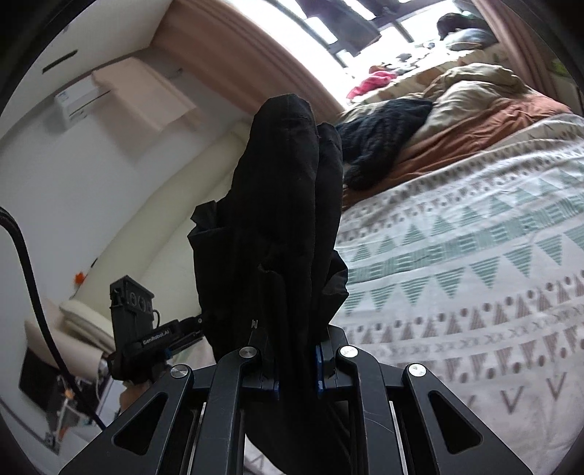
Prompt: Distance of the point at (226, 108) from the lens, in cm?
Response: about 159.3 cm

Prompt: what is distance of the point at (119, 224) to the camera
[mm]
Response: about 1029 mm

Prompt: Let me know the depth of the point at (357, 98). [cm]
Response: about 135.8 cm

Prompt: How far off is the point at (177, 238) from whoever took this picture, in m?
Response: about 1.166 m

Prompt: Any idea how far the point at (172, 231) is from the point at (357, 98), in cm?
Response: about 158.1 cm

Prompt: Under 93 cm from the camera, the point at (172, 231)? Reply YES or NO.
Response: NO

